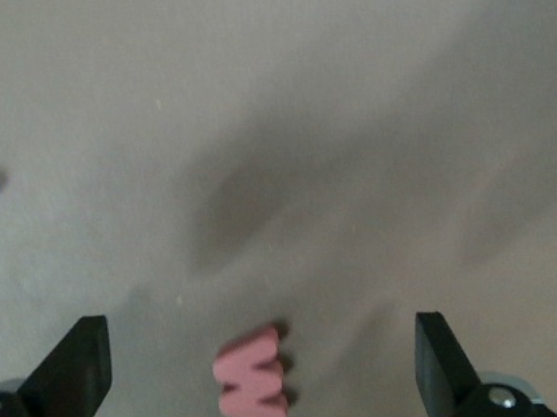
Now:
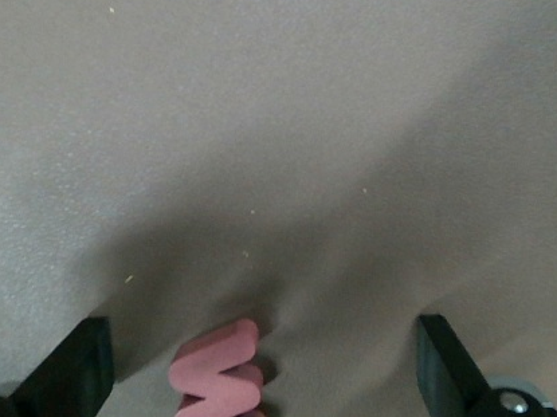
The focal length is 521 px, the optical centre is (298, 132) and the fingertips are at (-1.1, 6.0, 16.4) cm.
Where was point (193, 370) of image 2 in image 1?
[230, 366]
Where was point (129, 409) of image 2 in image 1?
[183, 396]
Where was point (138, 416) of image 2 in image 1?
[192, 400]
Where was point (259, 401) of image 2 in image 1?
[281, 388]
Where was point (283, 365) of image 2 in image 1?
[299, 359]
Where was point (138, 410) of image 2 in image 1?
[191, 396]
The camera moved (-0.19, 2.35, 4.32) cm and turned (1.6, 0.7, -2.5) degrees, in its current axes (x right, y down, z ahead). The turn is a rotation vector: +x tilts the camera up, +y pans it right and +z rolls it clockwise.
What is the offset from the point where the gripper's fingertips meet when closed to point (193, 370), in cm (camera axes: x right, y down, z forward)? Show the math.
Match in image 1: (230, 366)
Lens distortion: small
With the camera's turn undone = (230, 366) rotated by (-1.6, -0.7, 2.5) degrees = (212, 381)
Shift in x = 212 - 193 = 19 px
Pixels from centre = 212 - 298 = -86 px
Depth = (focal length * move right - pixels from centre * move ahead) / shift = (521 * (-0.19) - (-86) * 4.32) / 19 = (-98.99 - (-371.52)) / 19 = 272.53 / 19 = 14.3 cm
Right of the camera = (x - centre x) * depth / focal length = (193 - 298) * 14.3 / 521 = -2.9 cm
Down from the camera = (y - centre y) * depth / focal length = (370 - 132) * 14.3 / 521 = 6.5 cm
From the fingertips = (right, down, depth) - fingertips = (-2.9, 6.5, 14.3) - (-1.1, 6.0, 16.4) = (-1.8, 0.5, -2.1) cm
Would the fingertips close on that exact spot? yes
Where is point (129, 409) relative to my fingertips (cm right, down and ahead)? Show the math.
Match in image 1: (183, 396)
Lens distortion: small
With the camera's turn undone = (183, 396) rotated by (-1.6, -0.7, 2.5) degrees = (163, 410)
Shift in x = 163 - 129 = 34 px
Pixels from centre = 163 - 298 = -135 px
Depth = (focal length * move right - pixels from centre * move ahead) / shift = (521 * (-0.19) - (-135) * 4.32) / 34 = (-98.99 - (-583.2)) / 34 = 484.21 / 34 = 14.2 cm
Right of the camera ~ -4.6 cm
Down from the camera ~ 7.7 cm
From the fingertips = (right, down, depth) - fingertips = (-4.6, 7.7, 14.2) - (-1.1, 6.0, 16.4) = (-3.5, 1.7, -2.2) cm
Would the fingertips close on that exact spot? maybe
